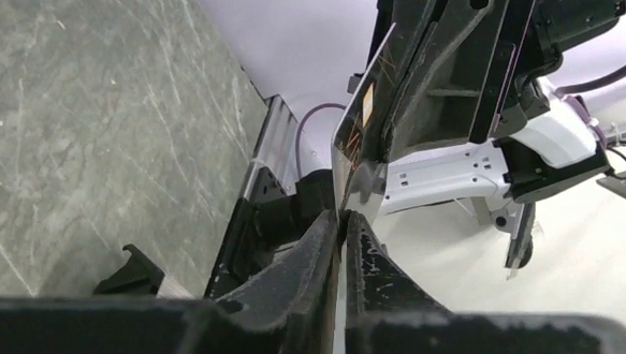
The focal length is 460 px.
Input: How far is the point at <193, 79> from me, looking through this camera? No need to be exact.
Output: 63 centimetres
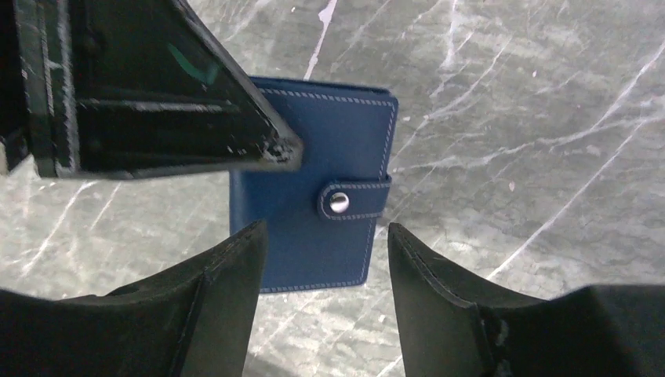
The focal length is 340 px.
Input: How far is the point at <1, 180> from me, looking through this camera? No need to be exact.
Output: 31 centimetres
